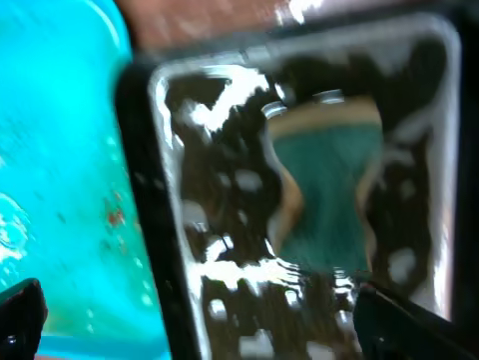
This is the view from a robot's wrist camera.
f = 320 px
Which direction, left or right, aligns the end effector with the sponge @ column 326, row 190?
right
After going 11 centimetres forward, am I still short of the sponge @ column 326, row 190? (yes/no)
no
